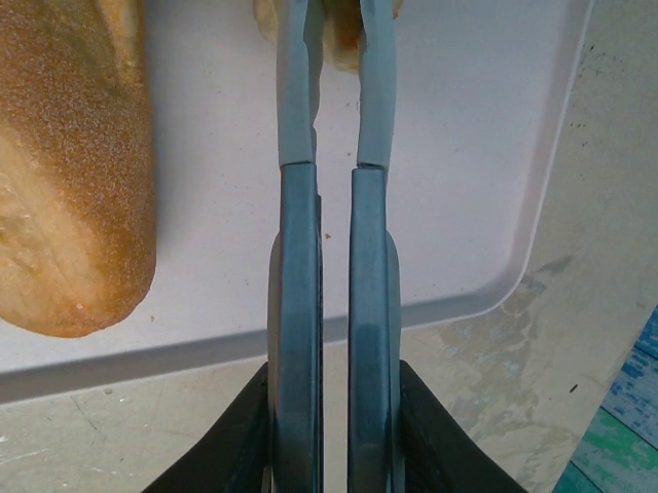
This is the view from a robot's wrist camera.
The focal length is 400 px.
- the tray at (463, 154) distance to camera: 223 mm.
- closer: the surface at (295, 180) or the surface at (135, 343): The surface at (295, 180).
- est. distance the surface at (132, 151) to the tray at (463, 154): 168 mm.
- the surface at (195, 325) to the surface at (486, 60) straight line: 201 mm.
